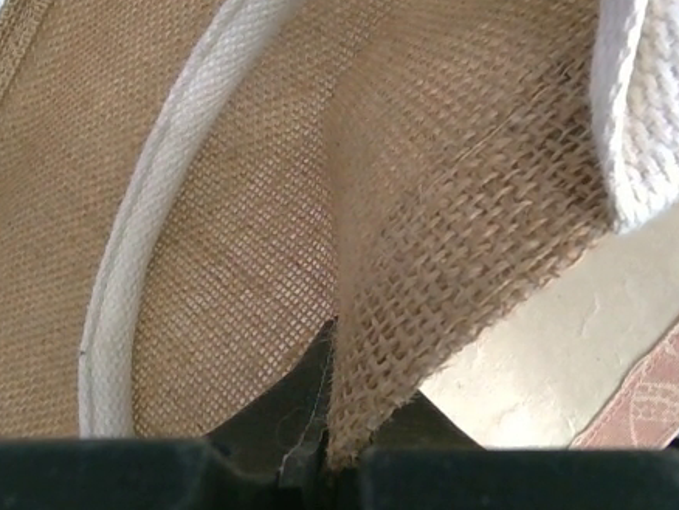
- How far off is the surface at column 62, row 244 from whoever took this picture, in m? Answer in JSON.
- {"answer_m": 0.168}
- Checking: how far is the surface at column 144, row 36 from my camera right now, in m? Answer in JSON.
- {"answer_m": 0.163}
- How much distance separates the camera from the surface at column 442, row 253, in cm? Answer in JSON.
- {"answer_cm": 8.4}
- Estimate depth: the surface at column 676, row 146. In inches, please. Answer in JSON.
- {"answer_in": 2.7}
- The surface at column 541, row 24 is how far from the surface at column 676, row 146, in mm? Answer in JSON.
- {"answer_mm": 34}
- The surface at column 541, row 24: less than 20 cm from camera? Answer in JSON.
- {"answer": true}
